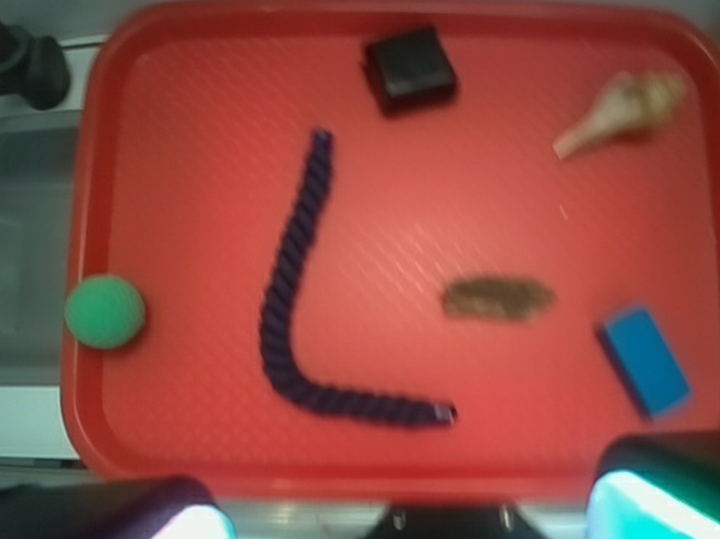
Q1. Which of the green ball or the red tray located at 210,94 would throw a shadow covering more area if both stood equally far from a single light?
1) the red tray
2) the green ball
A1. 1

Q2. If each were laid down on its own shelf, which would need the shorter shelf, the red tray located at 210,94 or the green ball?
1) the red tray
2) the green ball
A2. 2

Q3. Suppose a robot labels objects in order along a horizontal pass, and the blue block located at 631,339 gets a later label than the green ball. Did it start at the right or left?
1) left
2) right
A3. 1

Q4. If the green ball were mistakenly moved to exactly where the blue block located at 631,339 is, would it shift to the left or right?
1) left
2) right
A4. 2

